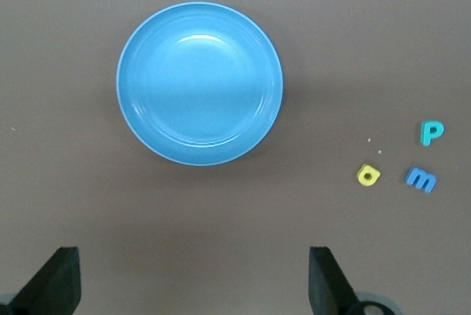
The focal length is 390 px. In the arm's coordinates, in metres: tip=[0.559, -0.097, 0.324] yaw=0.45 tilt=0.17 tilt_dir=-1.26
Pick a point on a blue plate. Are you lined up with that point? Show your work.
Blue plate: pixel (199, 85)
Going straight down, the gripper lands at: (217, 90)
Offset right in the picture ≈ -0.022 m
Offset up in the picture ≈ 0.007 m
Picture right, in the arm's axes = (cos(yaw), sin(yaw)) = (cos(0.45), sin(0.45)) = (0.900, 0.435)
Picture up, in the arm's axes = (-sin(yaw), cos(yaw)) = (-0.435, 0.900)
Move = offset right · picture right + offset up · picture up = -0.022 · (0.900, 0.435) + 0.007 · (-0.435, 0.900) = (-0.023, -0.003) m
New position = tip + move = (0.559, -0.097) + (-0.023, -0.003) = (0.536, -0.100) m
Length of the move = √((-0.023)² + (-0.003)²) = 0.023 m
Lined up (within 0.02 m)? 0.023 ≥ 0.02, so no
